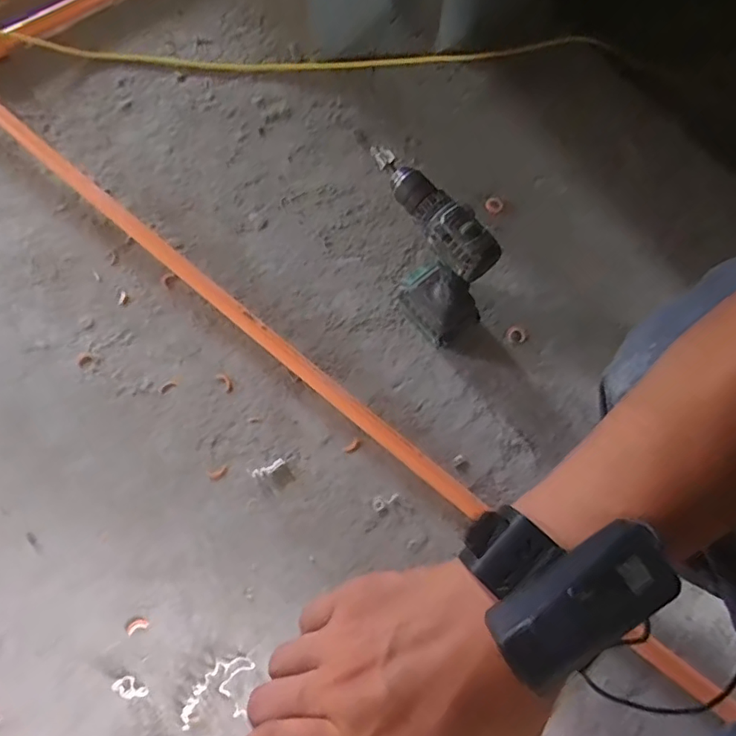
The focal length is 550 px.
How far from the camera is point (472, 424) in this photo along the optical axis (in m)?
0.744

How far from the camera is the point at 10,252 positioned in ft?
2.652

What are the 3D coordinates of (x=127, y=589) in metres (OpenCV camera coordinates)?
(-0.294, 0.270, 0.668)

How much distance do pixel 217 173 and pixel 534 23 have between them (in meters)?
0.730

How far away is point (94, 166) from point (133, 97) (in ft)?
0.464

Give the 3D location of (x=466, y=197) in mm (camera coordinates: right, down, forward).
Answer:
(154, -267, 855)

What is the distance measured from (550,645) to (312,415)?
0.571 meters

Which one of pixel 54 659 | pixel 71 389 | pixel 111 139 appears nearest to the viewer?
pixel 54 659

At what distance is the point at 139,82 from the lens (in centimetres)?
90.9

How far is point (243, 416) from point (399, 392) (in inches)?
8.49

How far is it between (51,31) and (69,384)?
24.29 inches

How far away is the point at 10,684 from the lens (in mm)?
633

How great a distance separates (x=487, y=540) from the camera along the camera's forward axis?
251mm

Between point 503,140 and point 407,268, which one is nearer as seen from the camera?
point 407,268

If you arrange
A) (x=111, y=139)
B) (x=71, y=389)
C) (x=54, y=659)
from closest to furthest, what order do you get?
(x=54, y=659) < (x=71, y=389) < (x=111, y=139)

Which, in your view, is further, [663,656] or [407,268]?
[407,268]

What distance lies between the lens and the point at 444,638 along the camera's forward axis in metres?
0.240

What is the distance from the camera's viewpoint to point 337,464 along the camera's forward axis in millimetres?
729

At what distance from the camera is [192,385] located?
753 millimetres

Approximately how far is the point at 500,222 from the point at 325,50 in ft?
1.354

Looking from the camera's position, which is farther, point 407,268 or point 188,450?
point 407,268

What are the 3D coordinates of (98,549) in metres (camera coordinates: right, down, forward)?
(-0.336, 0.227, 0.682)

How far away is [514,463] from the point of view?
2.406ft
